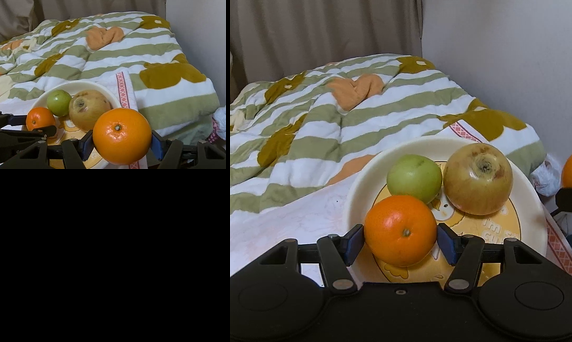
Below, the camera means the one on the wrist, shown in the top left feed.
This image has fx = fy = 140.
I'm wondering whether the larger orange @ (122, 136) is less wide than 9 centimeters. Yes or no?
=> yes
